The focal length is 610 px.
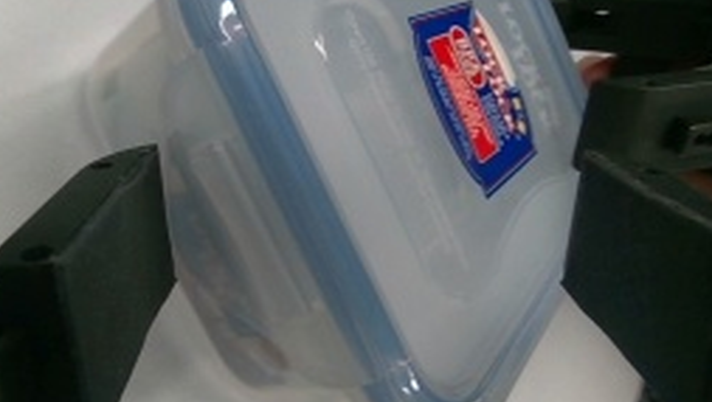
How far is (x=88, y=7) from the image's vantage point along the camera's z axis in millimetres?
122

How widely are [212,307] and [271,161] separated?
41 mm

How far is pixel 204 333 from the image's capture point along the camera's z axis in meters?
0.122

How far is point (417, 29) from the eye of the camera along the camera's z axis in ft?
0.373

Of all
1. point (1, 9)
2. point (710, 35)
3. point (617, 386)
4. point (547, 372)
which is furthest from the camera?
point (617, 386)

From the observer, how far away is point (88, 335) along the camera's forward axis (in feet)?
0.219

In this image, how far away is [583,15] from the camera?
205 mm

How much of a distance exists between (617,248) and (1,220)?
97 millimetres

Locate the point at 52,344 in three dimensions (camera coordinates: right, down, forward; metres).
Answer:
(-0.032, 0.015, 0.063)

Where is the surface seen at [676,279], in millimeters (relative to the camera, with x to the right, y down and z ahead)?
(39, 10, 76)

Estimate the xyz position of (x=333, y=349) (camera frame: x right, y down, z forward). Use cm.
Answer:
(-0.3, 2.2, 8.9)

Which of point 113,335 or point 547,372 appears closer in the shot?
point 113,335

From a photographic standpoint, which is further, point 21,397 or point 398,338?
point 398,338

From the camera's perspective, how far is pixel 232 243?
0.310ft

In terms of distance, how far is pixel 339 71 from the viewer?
0.311 ft

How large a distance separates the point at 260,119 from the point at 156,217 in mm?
23

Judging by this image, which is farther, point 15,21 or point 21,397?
point 15,21

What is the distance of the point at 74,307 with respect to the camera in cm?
6.4

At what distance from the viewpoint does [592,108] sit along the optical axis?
0.137m

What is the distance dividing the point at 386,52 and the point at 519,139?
4.3cm

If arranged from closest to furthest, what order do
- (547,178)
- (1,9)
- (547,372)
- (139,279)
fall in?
(139,279) → (1,9) → (547,178) → (547,372)

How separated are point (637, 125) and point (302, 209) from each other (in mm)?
81

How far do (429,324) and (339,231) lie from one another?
0.90 inches
